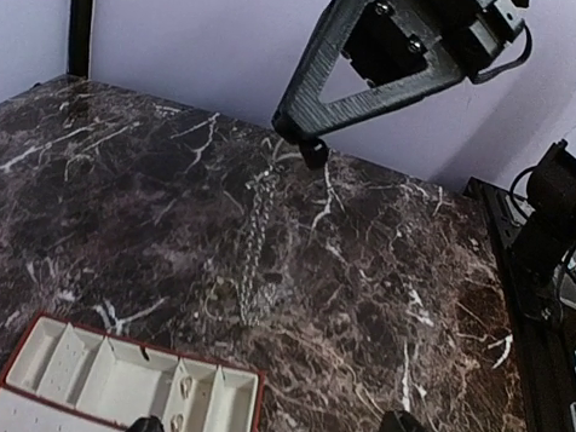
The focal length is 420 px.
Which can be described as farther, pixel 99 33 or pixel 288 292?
pixel 99 33

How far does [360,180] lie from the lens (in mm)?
530

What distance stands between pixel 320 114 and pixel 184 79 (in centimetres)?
56.6

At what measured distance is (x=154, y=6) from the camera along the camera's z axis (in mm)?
604

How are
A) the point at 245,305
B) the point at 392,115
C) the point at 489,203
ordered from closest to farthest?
the point at 245,305 < the point at 489,203 < the point at 392,115

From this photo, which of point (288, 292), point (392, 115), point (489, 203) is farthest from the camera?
point (392, 115)

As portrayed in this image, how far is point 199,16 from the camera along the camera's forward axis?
599 millimetres

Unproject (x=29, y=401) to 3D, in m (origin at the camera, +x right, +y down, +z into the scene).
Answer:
(-0.143, 0.105, 0.185)

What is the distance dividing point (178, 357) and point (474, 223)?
0.425 metres

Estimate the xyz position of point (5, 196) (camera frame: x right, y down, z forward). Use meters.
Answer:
(-0.277, -0.019, 0.342)

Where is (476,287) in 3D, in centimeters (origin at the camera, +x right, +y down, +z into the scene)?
(19.9, 7.5, 40.4)

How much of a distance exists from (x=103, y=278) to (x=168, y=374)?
10.8 centimetres

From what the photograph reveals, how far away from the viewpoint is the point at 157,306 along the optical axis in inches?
11.61

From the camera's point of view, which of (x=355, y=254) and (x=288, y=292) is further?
(x=355, y=254)

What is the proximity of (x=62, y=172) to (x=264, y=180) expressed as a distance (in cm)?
22.7

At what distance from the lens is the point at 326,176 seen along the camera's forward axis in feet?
1.693

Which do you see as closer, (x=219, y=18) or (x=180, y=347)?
(x=180, y=347)

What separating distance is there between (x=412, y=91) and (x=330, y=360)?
0.206m

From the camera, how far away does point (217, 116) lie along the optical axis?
1.933 ft

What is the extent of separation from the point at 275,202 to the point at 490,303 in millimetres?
252

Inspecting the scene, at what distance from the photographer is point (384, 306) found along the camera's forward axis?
35.3 cm

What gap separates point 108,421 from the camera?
0.193 meters

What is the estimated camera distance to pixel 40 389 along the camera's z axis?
0.635ft
